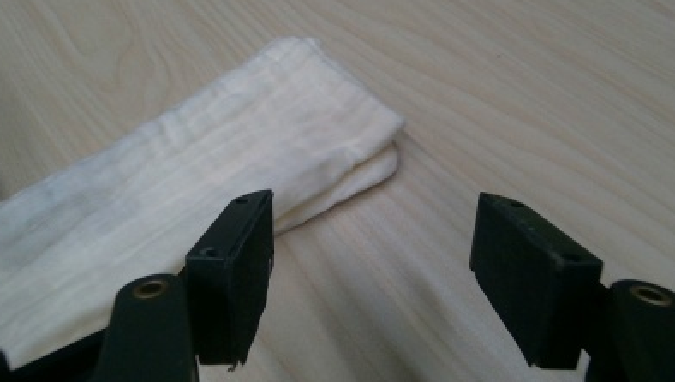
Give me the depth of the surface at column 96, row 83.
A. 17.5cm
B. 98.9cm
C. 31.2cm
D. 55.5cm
A. 17.5cm
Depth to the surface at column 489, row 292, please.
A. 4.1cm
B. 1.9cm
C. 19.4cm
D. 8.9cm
D. 8.9cm
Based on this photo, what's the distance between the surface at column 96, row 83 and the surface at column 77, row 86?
0.9cm
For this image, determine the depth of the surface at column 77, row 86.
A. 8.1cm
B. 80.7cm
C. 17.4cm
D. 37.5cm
C. 17.4cm
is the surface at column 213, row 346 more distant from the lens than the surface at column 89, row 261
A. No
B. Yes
A. No
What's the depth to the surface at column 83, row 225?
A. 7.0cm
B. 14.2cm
B. 14.2cm
